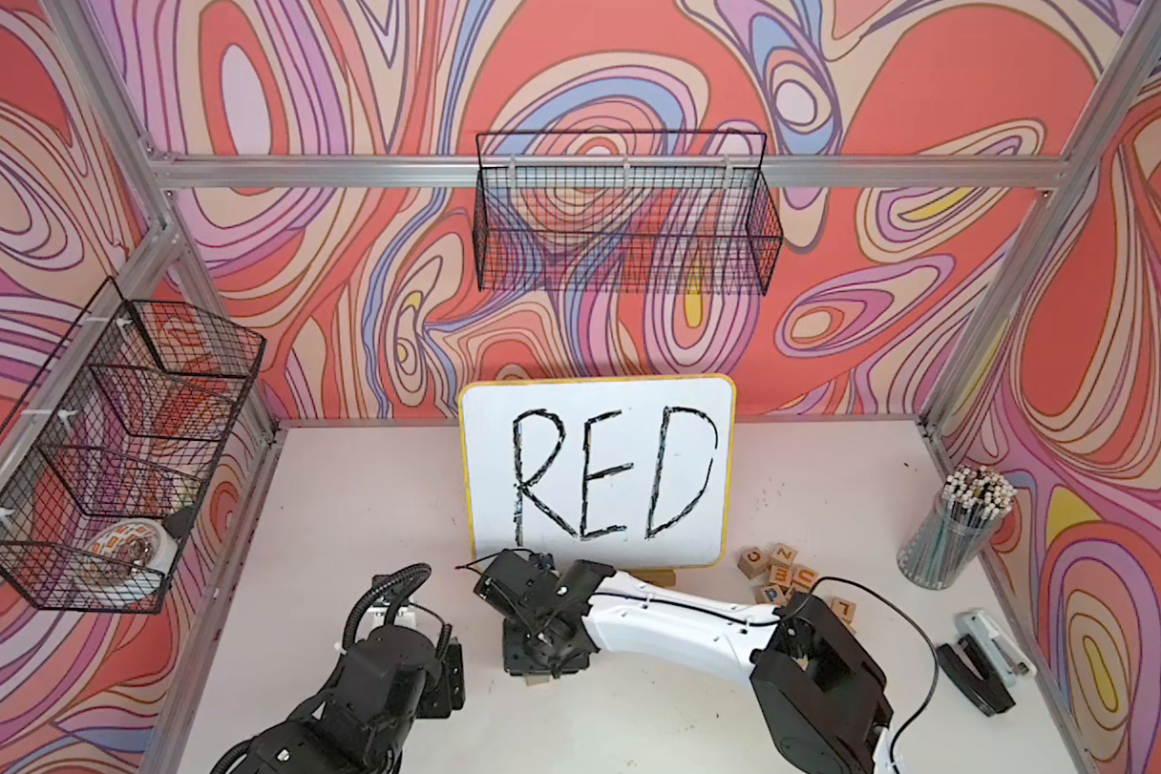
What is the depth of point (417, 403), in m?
1.235
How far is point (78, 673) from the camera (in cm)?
80.0
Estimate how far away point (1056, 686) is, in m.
0.966
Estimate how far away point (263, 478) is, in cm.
117.8
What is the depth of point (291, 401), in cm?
122.6
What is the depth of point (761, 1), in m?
0.798
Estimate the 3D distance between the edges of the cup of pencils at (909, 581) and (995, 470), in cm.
20.2
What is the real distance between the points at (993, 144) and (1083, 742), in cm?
79.2
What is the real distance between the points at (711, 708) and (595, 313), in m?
0.615
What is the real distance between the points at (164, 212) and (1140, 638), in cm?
132.8
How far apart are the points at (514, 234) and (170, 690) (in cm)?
80.2
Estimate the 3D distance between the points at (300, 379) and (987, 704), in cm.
112.6
